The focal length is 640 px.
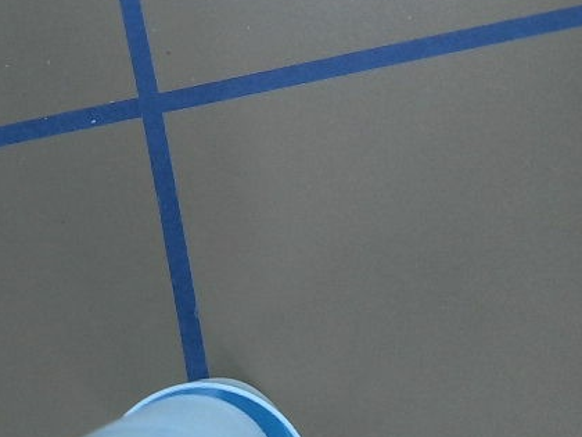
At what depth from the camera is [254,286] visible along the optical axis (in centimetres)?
29.9

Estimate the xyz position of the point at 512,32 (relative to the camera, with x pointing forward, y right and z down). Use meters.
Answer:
(0.313, 0.104, -0.088)

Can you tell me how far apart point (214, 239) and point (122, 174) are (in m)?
0.054

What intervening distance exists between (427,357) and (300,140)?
0.117 m

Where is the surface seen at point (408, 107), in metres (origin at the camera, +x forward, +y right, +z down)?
(0.308, 0.055, -0.052)

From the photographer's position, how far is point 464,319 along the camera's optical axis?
30.5 centimetres

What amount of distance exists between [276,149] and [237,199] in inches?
1.19

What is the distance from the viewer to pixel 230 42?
307 mm

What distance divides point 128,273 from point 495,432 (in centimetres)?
18.5

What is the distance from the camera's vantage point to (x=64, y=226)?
0.976 ft

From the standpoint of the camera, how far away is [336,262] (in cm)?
30.2

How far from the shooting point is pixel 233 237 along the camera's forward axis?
299 mm

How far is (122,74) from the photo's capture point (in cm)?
30.4

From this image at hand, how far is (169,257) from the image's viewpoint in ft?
0.985

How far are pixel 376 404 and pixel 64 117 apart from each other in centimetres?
20.1

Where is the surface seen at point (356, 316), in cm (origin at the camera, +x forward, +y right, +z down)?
(30.2, 3.0, 4.6)

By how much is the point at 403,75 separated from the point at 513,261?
0.331 feet

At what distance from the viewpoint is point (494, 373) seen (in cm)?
30.4
